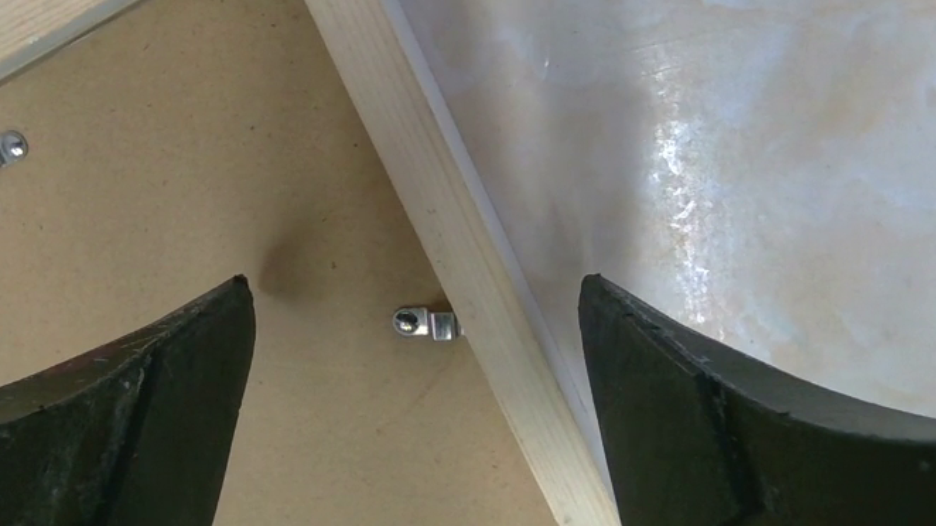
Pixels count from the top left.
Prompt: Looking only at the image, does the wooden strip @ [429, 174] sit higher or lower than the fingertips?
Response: In the image, the wooden strip @ [429, 174] appears higher than the fingertips.

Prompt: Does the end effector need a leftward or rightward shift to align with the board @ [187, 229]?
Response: Left, I think.

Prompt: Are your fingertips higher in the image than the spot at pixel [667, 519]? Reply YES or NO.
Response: YES.

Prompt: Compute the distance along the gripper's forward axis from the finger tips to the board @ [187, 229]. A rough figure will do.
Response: Estimated 2 centimeters.

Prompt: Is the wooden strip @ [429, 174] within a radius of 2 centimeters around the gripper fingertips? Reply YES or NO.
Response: NO

